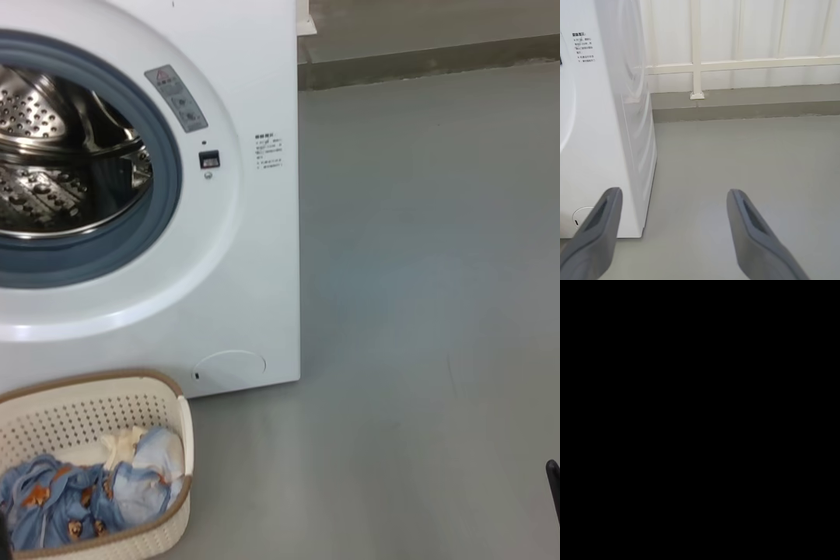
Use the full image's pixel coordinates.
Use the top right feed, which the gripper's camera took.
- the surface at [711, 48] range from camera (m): 1.23
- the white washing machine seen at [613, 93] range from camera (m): 0.44
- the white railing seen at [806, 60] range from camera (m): 1.20
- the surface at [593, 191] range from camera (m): 0.54
